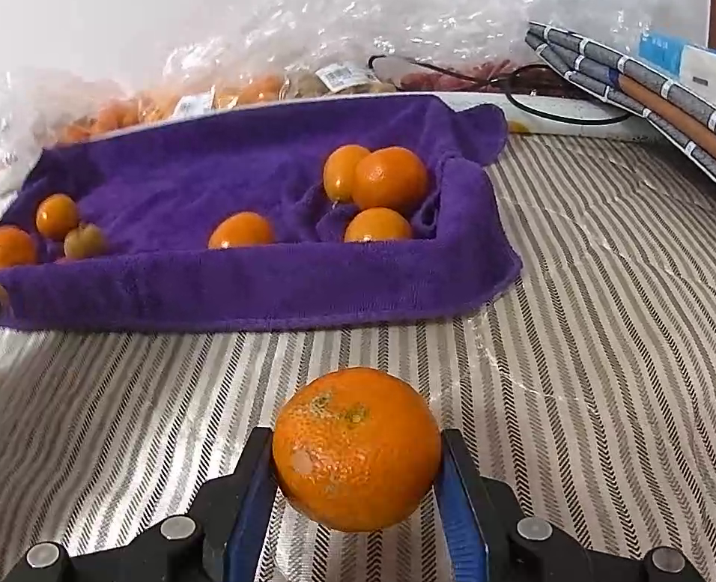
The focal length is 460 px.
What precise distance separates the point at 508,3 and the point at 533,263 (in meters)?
0.309

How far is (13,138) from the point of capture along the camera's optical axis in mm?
352

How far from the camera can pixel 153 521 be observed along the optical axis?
0.132m

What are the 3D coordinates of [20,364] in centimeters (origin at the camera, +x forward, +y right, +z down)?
(20.1, -18.5, 3.7)

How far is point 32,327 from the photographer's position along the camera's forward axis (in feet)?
0.712

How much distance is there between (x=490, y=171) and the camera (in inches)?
11.77

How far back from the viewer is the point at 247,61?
0.440 m

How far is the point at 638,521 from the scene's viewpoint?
11.3 cm

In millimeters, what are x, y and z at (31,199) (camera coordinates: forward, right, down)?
(303, -266, -80)

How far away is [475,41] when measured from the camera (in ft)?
1.176

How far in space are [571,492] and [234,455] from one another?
0.379ft

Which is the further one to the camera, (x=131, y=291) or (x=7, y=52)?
(x=7, y=52)

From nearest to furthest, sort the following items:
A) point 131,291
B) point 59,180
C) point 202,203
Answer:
1. point 131,291
2. point 202,203
3. point 59,180

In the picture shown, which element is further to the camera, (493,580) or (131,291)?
(131,291)

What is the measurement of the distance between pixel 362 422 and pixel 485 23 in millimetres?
411

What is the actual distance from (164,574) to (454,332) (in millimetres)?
151

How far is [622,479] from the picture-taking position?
12.6cm

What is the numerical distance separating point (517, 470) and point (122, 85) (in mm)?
596

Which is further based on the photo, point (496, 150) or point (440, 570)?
point (496, 150)

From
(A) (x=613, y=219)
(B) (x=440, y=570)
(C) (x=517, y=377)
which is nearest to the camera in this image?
(B) (x=440, y=570)

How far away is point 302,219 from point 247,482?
0.597ft

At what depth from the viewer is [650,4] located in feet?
1.254

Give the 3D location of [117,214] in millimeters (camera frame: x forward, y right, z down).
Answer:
(305, -176, -59)
